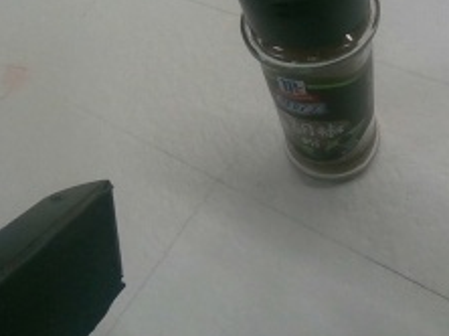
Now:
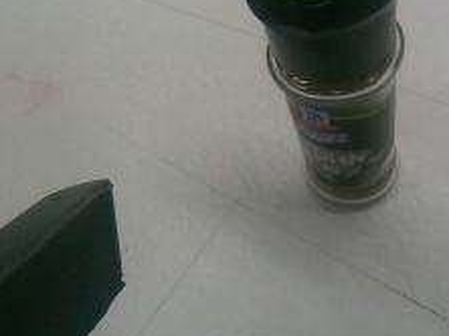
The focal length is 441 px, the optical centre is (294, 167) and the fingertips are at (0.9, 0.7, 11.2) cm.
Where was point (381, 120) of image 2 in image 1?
[359, 88]
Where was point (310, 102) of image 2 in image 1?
[286, 71]
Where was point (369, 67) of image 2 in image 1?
[344, 32]
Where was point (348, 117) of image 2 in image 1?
[325, 86]
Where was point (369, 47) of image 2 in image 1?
[343, 10]
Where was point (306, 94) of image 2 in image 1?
[281, 62]
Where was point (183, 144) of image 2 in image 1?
[162, 124]
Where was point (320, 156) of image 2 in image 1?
[299, 129]
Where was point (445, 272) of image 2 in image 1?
[427, 242]
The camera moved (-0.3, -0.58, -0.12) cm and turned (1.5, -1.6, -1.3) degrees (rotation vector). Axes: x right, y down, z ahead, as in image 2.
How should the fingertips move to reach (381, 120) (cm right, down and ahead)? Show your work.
Match in image 1: (359, 88)
Lens distortion: small
Without the rotation = (359, 88) rotated by (-1.5, 1.6, 1.3) degrees = (373, 101)
Disparity in y = 101 - 120 = -19 px
Pixels from centre = 101 - 167 = -66 px
Depth = (focal length * move down - pixels from centre * move ahead) / disparity = (441 * (-0.58) - (-66) * (-0.12)) / (-19) = (-255.78 - 7.92) / (-19) = -263.7 / (-19) = 13.9 cm
Right of the camera = (x - centre x) * depth / focal length = (381 - 294) * 13.9 / 441 = 2.7 cm
Down from the camera = (y - centre y) * depth / focal length = (120 - 167) * 13.9 / 441 = -1.5 cm
From the fingertips = (right, down, depth) - fingertips = (2.7, -1.5, 13.9) - (0.9, 0.7, 11.2) = (1.8, -2.2, 2.7) cm
Would closing now pinch that exact spot? no
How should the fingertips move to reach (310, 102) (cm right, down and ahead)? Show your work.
Match in image 1: (286, 71)
Lens distortion: small
Without the rotation = (286, 71) rotated by (-1.5, 1.6, 1.3) degrees = (300, 83)
Disparity in y = 83 - 102 = -19 px
Pixels from centre = 83 - 167 = -84 px
Depth = (focal length * move down - pixels from centre * move ahead) / disparity = (441 * (-0.58) - (-84) * (-0.12)) / (-19) = (-255.78 - 10.08) / (-19) = -265.86 / (-19) = 14.0 cm
Right of the camera = (x - centre x) * depth / focal length = (310 - 294) * 14.0 / 441 = 0.5 cm
Down from the camera = (y - centre y) * depth / focal length = (102 - 167) * 14.0 / 441 = -2.1 cm
From the fingertips = (right, down, depth) - fingertips = (0.5, -2.1, 14.0) - (0.9, 0.7, 11.2) = (-0.4, -2.8, 2.8) cm
Would closing now pinch that exact spot? no
